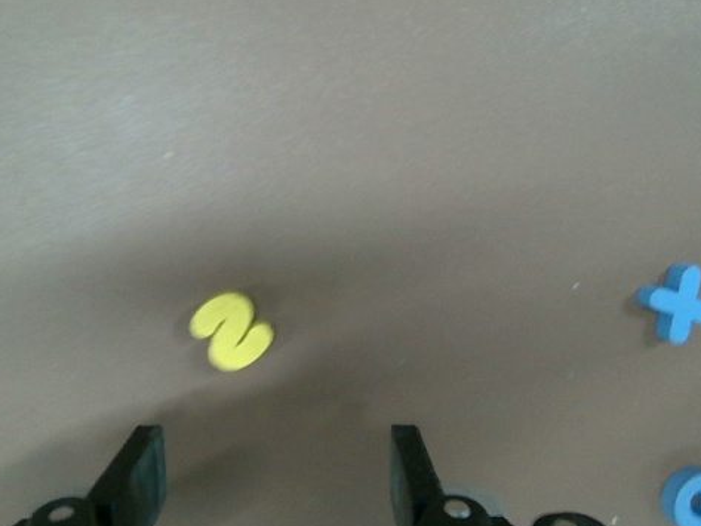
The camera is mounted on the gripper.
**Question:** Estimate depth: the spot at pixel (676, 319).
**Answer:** 8.9in

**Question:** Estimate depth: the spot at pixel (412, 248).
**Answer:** 8.0in

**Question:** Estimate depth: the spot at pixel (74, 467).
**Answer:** 7.1in

